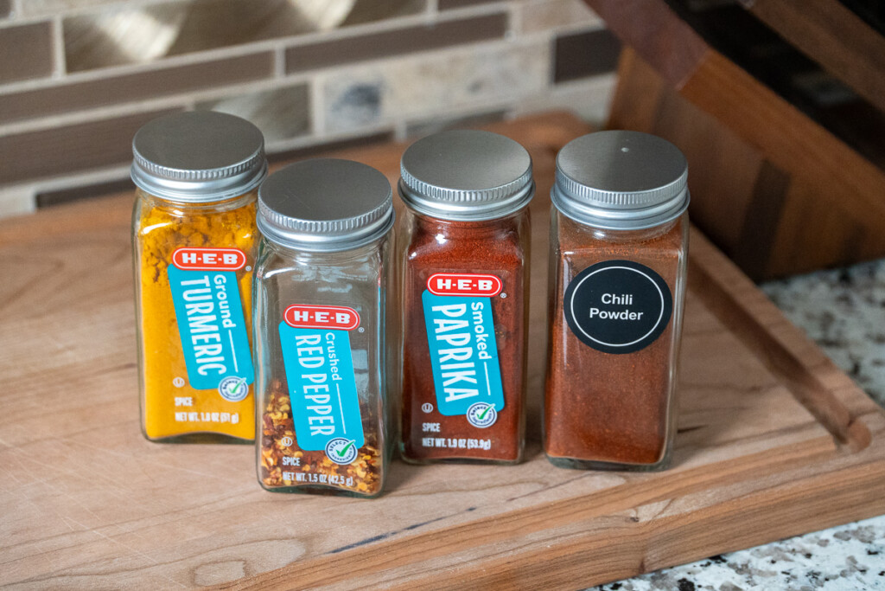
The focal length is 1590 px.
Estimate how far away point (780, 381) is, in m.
0.606
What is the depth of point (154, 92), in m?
0.700
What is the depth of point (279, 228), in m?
0.499
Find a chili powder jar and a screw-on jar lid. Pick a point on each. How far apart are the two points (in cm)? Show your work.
Chili powder jar: pixel (615, 301), depth ≈ 51.6 cm
Screw-on jar lid: pixel (621, 181), depth ≈ 51.0 cm
Offset across the image ≈ 3.9 cm
Depth offset = 51.6 − 51.0 = 0.6 cm
Distance = √(offset across the image² + depth offset²) = √(3.9² + 0.6²) = 3.9 cm
